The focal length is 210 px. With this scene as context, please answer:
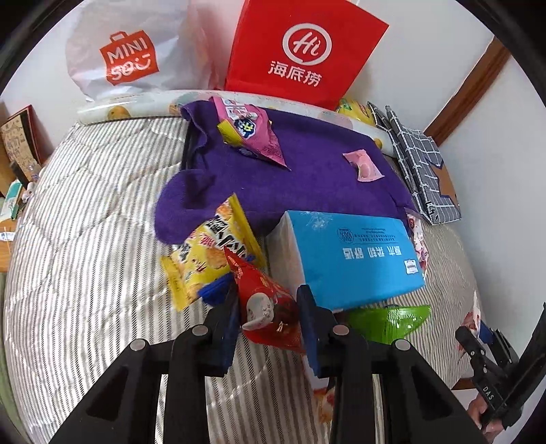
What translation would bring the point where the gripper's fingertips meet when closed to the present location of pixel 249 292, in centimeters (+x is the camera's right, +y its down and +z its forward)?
(-0.9, -0.7, -2.9)

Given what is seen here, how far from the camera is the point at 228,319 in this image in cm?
8.2

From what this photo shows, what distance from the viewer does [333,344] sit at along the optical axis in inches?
2.75

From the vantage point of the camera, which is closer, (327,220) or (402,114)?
(327,220)

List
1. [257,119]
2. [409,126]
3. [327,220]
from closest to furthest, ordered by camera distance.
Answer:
[327,220]
[257,119]
[409,126]

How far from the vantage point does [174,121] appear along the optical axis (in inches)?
10.49

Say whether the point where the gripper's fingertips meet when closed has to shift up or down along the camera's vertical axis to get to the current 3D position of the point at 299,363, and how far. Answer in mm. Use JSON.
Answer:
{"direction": "down", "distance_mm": 78}

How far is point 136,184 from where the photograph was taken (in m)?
0.201

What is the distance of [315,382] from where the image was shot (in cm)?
11.8

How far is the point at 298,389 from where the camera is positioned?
0.151 metres

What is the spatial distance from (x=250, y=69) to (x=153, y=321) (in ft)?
1.262

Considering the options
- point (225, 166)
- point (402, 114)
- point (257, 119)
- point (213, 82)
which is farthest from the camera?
point (402, 114)

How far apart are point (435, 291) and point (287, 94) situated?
436mm

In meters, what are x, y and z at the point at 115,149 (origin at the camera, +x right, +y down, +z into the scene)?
(-0.212, -0.122, 0.213)

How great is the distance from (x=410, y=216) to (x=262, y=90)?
321 millimetres

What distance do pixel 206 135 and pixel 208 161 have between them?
1.56 inches

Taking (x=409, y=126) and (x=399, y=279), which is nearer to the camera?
(x=399, y=279)

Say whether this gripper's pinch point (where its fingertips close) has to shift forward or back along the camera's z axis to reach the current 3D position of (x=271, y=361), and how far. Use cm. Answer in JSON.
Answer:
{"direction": "forward", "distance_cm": 2.8}

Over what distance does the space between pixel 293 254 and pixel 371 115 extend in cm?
49.4

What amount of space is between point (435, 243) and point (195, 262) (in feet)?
1.400

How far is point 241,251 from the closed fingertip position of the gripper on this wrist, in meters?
0.043

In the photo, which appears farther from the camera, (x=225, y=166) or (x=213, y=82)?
(x=213, y=82)

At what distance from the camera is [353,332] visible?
0.235 ft

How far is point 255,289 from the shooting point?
0.101 metres

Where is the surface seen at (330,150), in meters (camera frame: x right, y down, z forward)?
(0.103, -0.148, 0.324)

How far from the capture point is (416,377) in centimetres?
4.6

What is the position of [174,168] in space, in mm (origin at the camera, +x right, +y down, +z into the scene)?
(-115, -84, 226)
